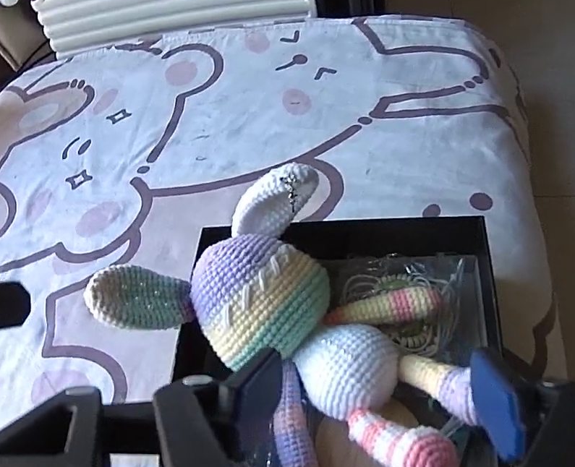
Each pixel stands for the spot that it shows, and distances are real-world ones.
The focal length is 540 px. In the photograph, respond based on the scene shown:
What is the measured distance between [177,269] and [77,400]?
14.05 inches

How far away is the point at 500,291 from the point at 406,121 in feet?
0.640

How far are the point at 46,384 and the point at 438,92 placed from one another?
0.451 meters

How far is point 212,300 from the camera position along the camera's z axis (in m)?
0.309

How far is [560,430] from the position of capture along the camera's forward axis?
0.230ft

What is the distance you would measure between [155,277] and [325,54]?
36.2cm

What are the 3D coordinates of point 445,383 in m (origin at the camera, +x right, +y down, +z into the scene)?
(0.080, 0.079, 0.265)

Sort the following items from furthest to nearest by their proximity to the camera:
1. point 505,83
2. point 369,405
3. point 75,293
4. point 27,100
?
point 27,100 > point 505,83 > point 75,293 > point 369,405

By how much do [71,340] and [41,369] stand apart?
0.125ft

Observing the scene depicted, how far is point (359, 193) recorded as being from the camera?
450 millimetres

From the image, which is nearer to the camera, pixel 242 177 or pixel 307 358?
pixel 307 358

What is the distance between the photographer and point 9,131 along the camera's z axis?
653mm

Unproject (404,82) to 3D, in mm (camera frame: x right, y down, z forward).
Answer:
(117, -155, 529)

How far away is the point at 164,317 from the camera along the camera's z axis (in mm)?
316

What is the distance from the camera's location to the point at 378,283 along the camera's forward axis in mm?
366

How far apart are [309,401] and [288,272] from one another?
82 mm

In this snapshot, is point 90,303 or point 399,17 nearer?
point 90,303

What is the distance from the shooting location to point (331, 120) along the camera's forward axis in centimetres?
51.5

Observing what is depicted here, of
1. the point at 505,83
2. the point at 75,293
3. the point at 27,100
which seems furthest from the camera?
the point at 27,100

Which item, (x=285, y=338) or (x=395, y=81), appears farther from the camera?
(x=395, y=81)

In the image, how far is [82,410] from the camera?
0.281 ft

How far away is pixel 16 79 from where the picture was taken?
0.748 meters

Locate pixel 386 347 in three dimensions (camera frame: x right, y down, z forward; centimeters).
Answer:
(5.4, 6.3, 29.2)
